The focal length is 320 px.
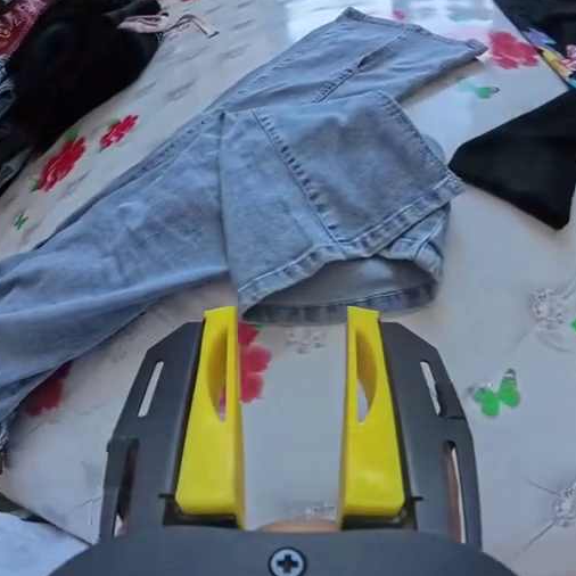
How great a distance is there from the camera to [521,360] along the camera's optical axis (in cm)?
18.9

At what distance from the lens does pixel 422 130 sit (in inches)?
11.27

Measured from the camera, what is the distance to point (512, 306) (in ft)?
0.67

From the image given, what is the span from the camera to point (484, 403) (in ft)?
0.61

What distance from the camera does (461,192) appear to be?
25.0cm

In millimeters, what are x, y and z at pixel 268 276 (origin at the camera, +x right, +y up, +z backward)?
(-15, 9, -246)

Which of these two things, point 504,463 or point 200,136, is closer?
point 504,463

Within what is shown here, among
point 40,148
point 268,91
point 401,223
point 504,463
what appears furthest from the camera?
point 40,148

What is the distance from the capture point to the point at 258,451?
8.47 inches

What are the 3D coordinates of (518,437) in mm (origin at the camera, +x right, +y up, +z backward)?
(160, -98, -170)

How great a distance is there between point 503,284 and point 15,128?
906 mm

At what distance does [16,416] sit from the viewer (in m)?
0.30

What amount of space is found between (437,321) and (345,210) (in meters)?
0.12

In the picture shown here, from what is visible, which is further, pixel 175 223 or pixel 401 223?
pixel 175 223

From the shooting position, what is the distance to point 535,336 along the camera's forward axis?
0.629ft

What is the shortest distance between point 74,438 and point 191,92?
504 mm

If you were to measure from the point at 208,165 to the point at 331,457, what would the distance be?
30.3cm

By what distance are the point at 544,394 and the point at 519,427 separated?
3.1 cm

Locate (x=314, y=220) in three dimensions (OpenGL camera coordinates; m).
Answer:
(0.022, 0.056, -0.260)

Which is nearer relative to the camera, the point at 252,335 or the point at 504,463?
the point at 504,463

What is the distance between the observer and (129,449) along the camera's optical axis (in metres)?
0.07

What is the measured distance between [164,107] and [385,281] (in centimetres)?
45.2

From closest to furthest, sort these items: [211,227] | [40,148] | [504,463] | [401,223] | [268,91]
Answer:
[504,463]
[401,223]
[211,227]
[268,91]
[40,148]
